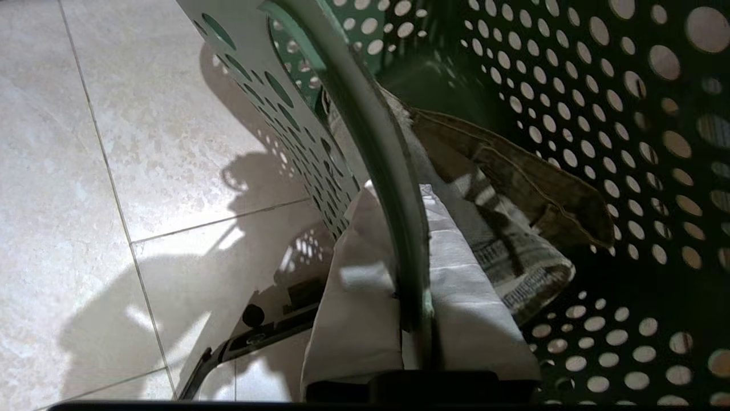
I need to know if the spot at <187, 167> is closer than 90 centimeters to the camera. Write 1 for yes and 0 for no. 1
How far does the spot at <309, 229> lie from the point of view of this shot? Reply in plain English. The camera is separated from the spot at <309, 229> by 62.3 centimeters.
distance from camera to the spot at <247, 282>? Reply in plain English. The camera depth at the spot at <247, 282> is 59.3 centimeters.
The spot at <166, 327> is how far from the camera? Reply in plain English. The camera's distance to the spot at <166, 327> comes out to 55.6 centimeters.
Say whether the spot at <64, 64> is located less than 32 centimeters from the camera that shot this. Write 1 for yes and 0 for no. 0
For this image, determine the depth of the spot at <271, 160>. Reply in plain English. The spot at <271, 160> sits 62.1 centimeters from the camera.
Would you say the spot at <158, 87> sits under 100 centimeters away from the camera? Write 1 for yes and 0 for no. 1
